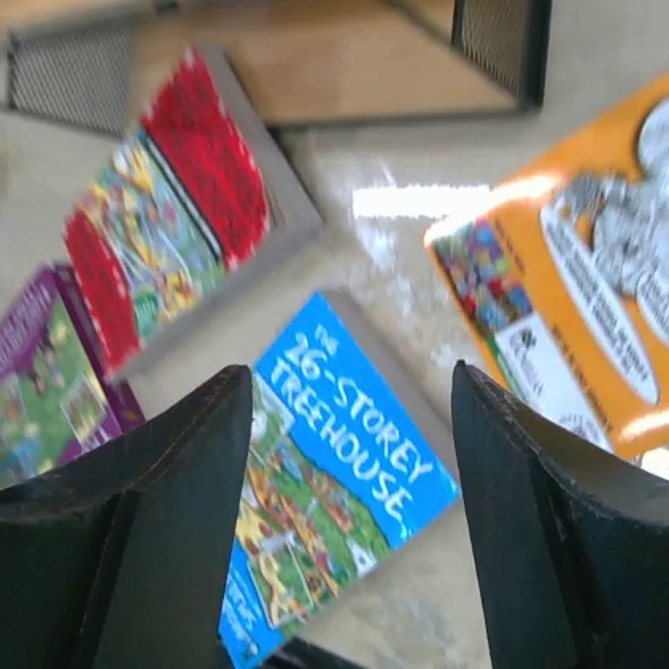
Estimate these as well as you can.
So, are my fingers currently right of the orange book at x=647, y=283?
No
Is the straight-line distance from the robot's fingertips to the wooden board at x=321, y=53 more than 20 cm?
Yes
The wooden board at x=321, y=53 won't move. To reach it, does the orange book go up or down in the image?
Up
